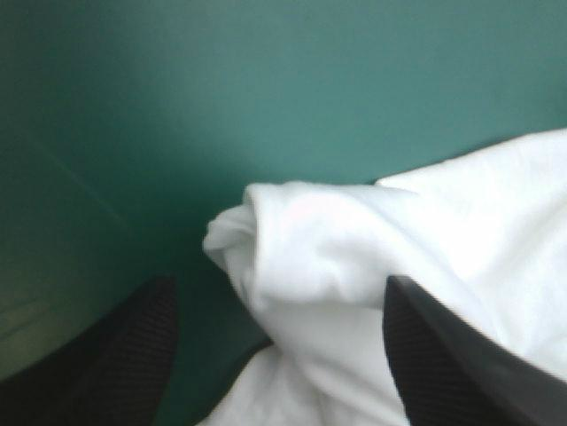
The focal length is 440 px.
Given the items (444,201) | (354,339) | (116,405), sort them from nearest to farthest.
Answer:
(116,405) < (354,339) < (444,201)

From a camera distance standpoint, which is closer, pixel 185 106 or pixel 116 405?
pixel 116 405

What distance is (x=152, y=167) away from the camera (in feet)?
0.55

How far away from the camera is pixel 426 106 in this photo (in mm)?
181

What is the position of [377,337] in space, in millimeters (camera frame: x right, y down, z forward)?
(32, 47, 142)

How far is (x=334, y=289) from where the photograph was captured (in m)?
0.14

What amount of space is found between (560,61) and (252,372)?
183mm

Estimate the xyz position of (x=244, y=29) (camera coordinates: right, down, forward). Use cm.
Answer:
(-1.4, -6.2, 16.9)

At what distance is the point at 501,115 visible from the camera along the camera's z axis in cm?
18.6

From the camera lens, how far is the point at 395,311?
0.11 meters

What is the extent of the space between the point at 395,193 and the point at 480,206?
0.128 feet

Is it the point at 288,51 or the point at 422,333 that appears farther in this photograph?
the point at 288,51

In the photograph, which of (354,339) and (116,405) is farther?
(354,339)

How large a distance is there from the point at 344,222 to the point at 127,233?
0.08 metres

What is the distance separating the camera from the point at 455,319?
0.302 ft

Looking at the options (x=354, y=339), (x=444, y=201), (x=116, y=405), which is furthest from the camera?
(x=444, y=201)

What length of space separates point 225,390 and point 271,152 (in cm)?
9.7

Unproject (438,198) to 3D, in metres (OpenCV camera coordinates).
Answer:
(0.066, 0.003, 0.181)

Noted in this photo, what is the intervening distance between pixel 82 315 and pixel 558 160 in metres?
0.20

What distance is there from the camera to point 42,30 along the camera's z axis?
0.519ft

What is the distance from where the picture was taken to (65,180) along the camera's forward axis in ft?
0.53

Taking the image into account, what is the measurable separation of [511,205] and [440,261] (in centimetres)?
5.0

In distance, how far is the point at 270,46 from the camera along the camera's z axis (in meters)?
0.17
